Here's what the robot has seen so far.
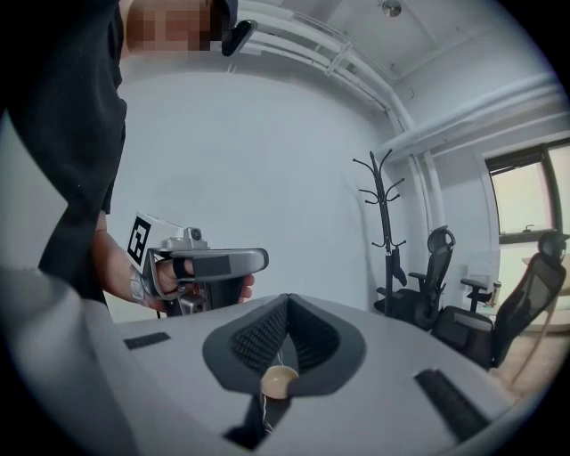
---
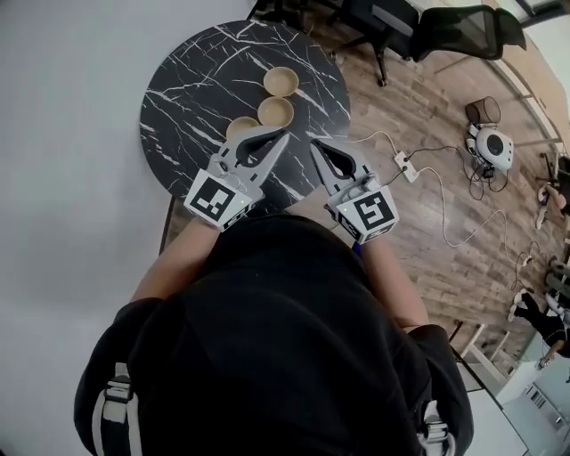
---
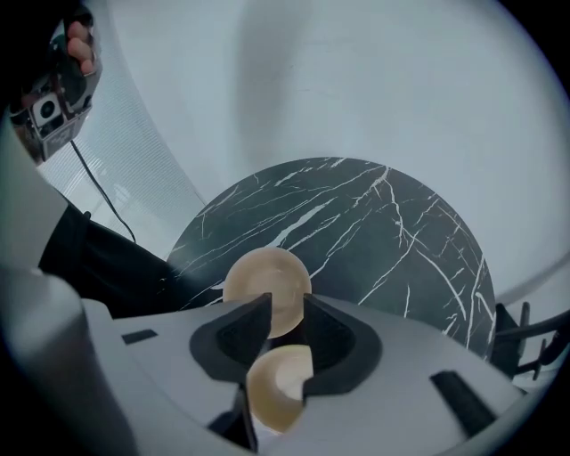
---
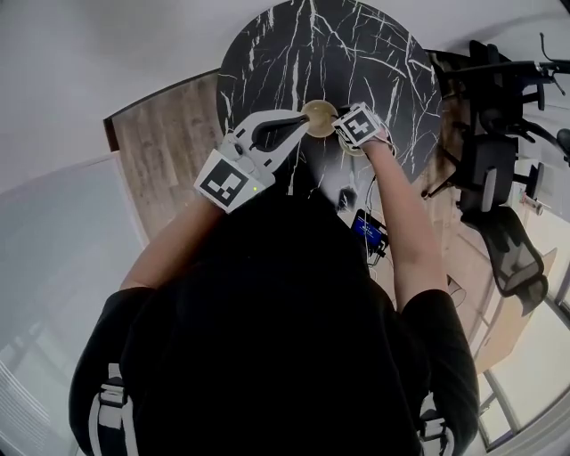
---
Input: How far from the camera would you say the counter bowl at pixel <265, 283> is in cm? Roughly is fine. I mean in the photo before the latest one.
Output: I'd say 21 centimeters.
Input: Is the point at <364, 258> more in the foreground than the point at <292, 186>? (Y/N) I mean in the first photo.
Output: N
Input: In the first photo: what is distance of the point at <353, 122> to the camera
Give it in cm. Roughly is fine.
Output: Its depth is about 124 centimeters.
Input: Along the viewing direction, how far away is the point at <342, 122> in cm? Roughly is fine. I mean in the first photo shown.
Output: It's roughly 115 centimeters from the lens.
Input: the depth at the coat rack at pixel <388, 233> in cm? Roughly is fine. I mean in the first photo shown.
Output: Depth: 84 centimeters.
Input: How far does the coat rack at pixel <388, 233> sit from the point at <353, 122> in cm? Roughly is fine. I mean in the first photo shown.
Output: Somewhere around 133 centimeters.
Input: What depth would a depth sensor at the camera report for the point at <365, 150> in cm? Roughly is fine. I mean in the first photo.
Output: Maybe 124 centimeters.
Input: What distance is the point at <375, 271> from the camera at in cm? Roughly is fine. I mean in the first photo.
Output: It's roughly 113 centimeters from the lens.
